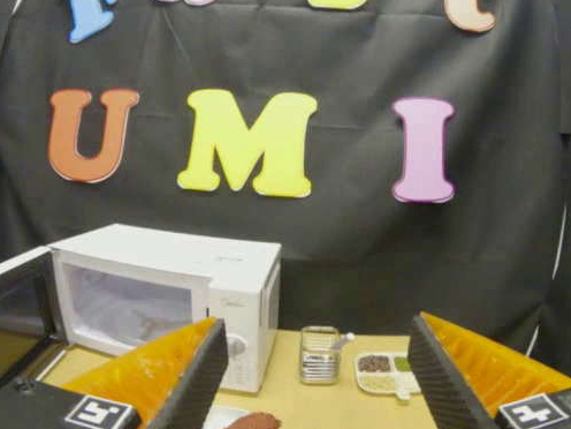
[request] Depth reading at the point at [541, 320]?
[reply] 93 cm
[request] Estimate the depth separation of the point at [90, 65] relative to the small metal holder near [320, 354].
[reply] 26 cm
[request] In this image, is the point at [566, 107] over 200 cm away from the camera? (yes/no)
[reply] no
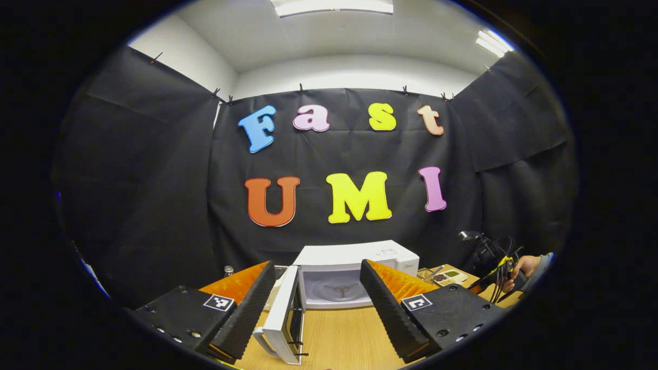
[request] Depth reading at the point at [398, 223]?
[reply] 90 cm
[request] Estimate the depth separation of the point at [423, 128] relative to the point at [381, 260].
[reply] 55 cm
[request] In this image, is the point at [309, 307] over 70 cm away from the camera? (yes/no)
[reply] no
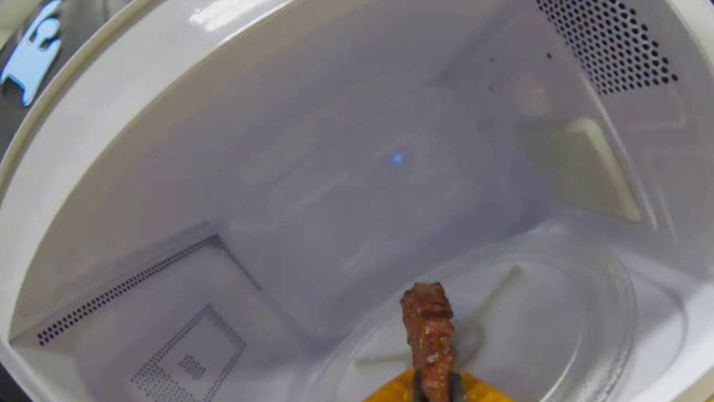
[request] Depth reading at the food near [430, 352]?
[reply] 13 cm
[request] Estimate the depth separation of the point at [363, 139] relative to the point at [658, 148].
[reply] 20 cm
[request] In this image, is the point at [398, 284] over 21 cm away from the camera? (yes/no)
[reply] yes
